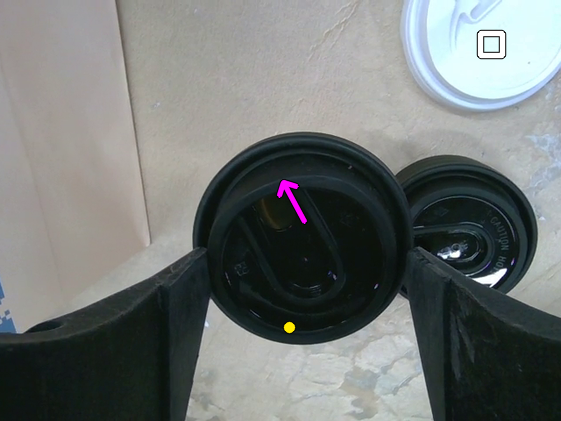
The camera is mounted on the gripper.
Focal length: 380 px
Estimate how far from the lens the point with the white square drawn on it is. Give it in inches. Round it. From where the picture was taken, the point with the white square drawn on it is about 7 inches away.
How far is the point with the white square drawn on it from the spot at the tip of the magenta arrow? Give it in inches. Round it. The distance from the point with the white square drawn on it to the spot at the tip of the magenta arrow is 6 inches.
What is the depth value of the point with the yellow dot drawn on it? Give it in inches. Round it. The range from the camera to the point with the yellow dot drawn on it is 6 inches.
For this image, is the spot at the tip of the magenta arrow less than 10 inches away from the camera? Yes
